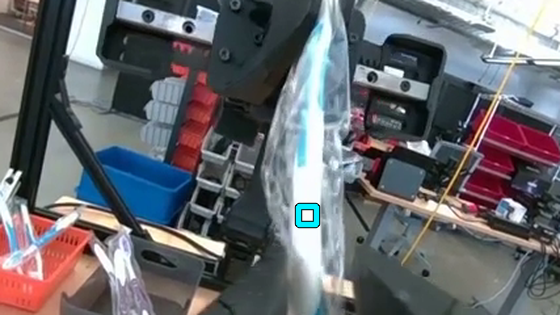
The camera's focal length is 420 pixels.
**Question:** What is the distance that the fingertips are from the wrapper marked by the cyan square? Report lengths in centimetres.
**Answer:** 1.3

